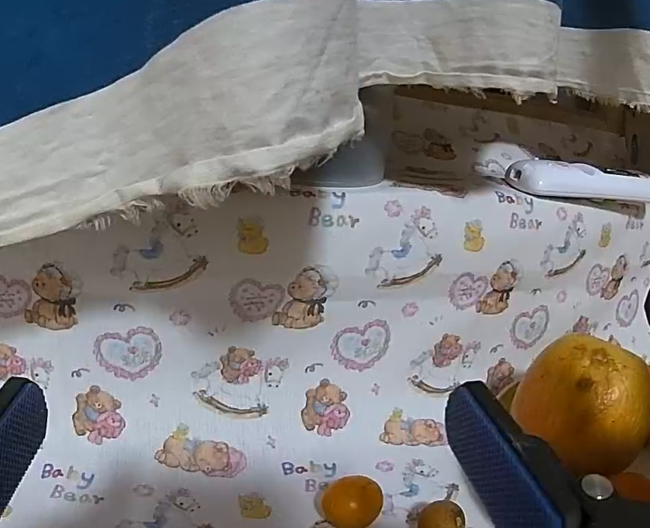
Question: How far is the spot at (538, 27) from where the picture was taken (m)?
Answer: 0.191 m

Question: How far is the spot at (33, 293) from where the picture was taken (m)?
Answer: 0.207 m

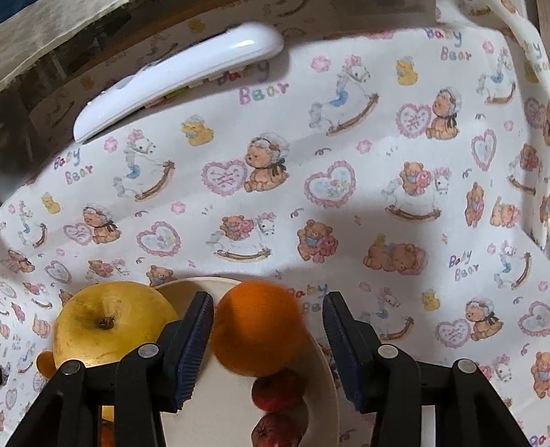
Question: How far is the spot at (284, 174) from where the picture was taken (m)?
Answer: 0.175 m

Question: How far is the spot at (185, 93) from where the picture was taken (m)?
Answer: 0.133 m

